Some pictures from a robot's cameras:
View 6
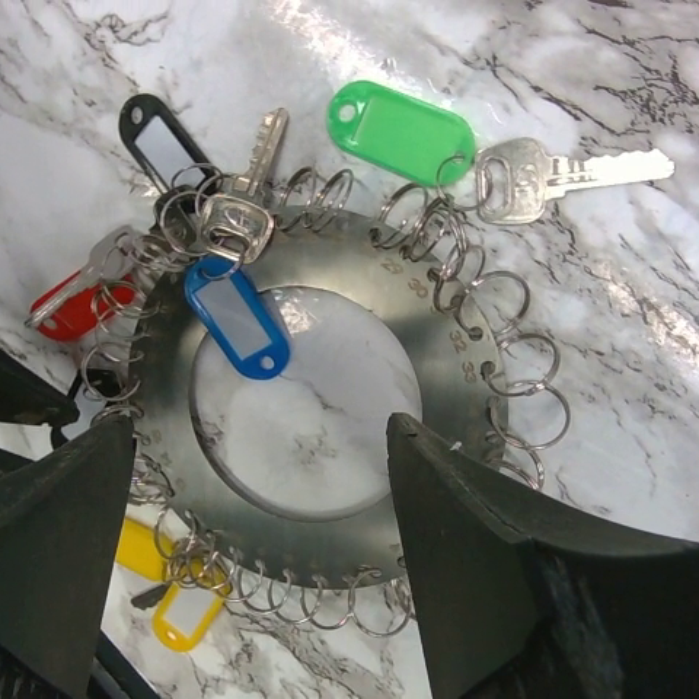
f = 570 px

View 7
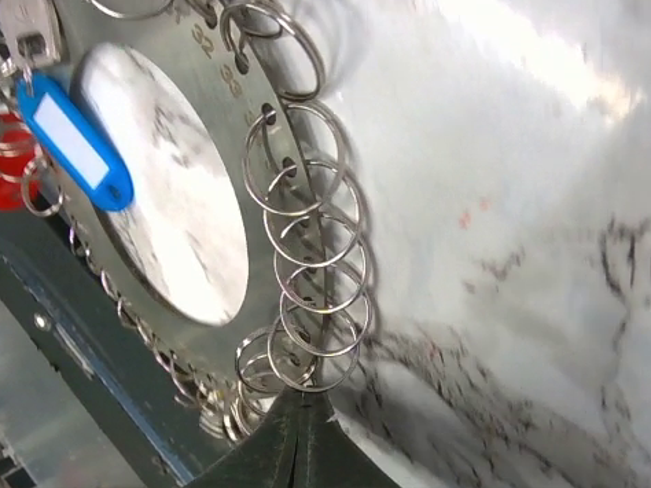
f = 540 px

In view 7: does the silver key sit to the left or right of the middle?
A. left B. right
A
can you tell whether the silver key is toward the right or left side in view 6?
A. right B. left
A
